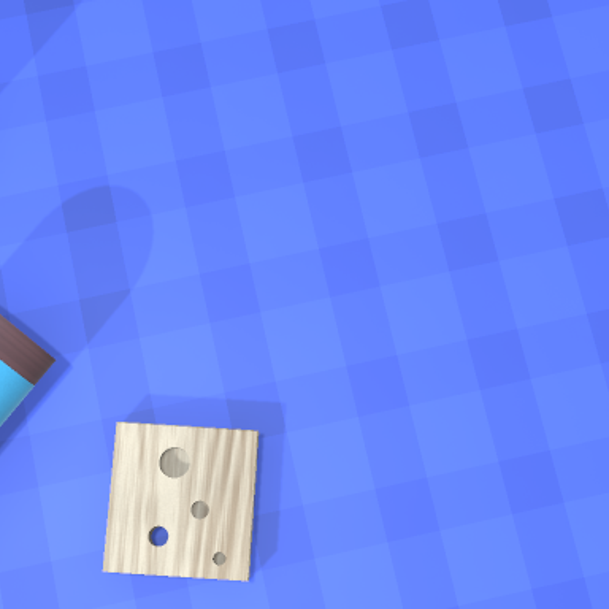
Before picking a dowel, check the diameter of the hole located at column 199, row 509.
roughly 0.8 centimeters
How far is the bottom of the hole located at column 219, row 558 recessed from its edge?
roughly 0.6 centimeters
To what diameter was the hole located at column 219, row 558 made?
roughly 0.6 centimeters
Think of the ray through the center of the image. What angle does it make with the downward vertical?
roughly 12 degrees
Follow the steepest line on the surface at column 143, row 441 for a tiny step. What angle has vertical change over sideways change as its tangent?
roughly 0 degrees
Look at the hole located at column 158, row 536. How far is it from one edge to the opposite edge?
roughly 0.9 centimeters
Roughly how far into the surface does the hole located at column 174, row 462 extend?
roughly 0.6 centimeters
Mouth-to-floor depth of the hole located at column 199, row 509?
roughly 0.5 centimeters
